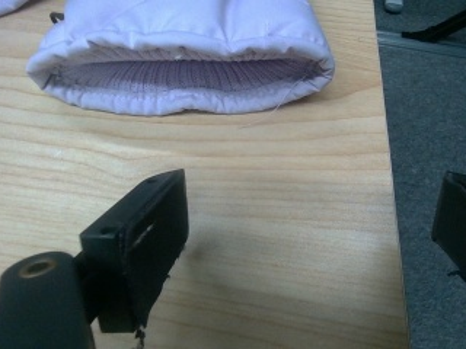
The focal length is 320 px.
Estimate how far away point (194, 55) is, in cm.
11.1
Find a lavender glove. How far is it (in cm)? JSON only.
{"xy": [152, 57], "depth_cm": 11.2}
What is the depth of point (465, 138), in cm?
95.8
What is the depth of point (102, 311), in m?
0.064
